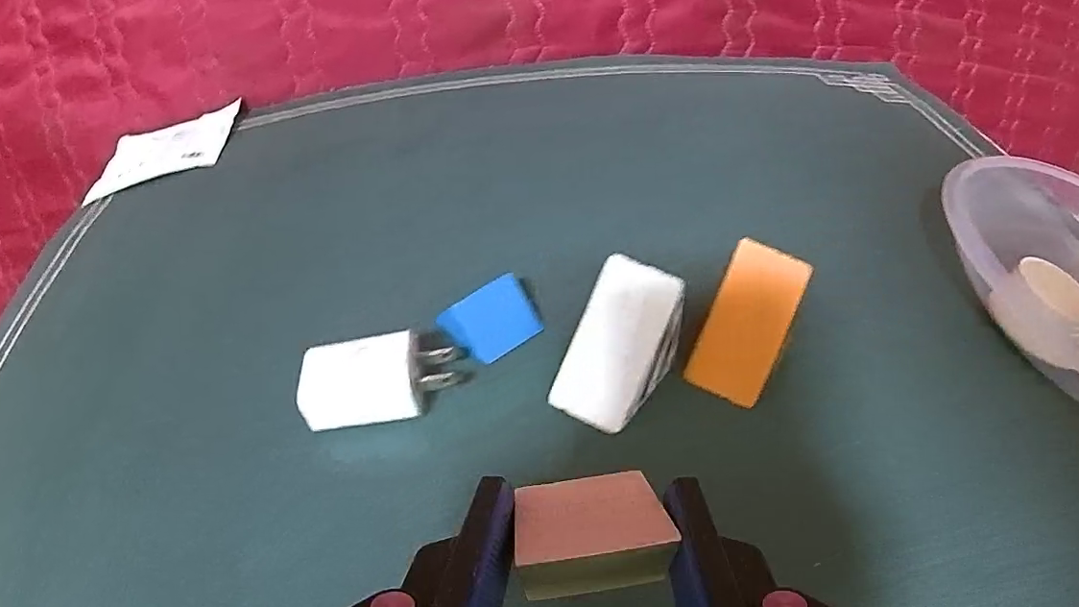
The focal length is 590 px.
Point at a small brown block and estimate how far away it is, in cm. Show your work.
Location: (595, 528)
Endpoints: (514, 547), (674, 522)
Size in the image = √((674 - 514)² + (547 - 522)²) = 162 px
Real size ≈ 2.9 cm
Depth = focal length · real size / size in the image = 590 · 2.9 / 162 = 10.6 cm
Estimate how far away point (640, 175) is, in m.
0.34
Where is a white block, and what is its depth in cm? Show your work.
Location: (613, 341)
Endpoints: (590, 426), (656, 268)
Size in the image = √((656 - 590)² + (426 - 268)²) = 171 px
Real size ≈ 6.0 cm
Depth = focal length · real size / size in the image = 590 · 6.0 / 171 = 20.7 cm
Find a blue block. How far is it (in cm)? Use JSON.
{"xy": [491, 318], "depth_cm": 23.2}
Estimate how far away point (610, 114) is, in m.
0.40
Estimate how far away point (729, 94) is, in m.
0.43
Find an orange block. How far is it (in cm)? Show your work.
Location: (746, 323)
Endpoints: (716, 396), (780, 250)
Size in the image = √((780 - 716)² + (396 - 250)²) = 159 px
Real size ≈ 5.9 cm
Depth = focal length · real size / size in the image = 590 · 5.9 / 159 = 21.9 cm
